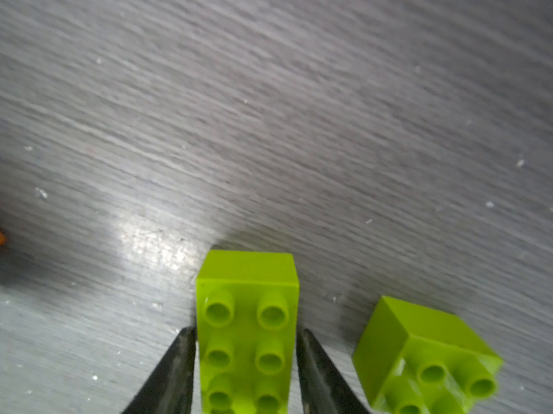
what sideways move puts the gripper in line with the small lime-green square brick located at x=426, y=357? The horizontal offset in the image from the tool tip to the small lime-green square brick located at x=426, y=357 is 48 mm to the right.
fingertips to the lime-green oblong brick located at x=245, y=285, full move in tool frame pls The three-part move needed to put the fingertips on the lime-green oblong brick located at x=245, y=285 is 8 mm to the left, 37 mm up and 9 mm back.
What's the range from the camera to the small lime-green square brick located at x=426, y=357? The small lime-green square brick located at x=426, y=357 sits 73 mm from the camera.
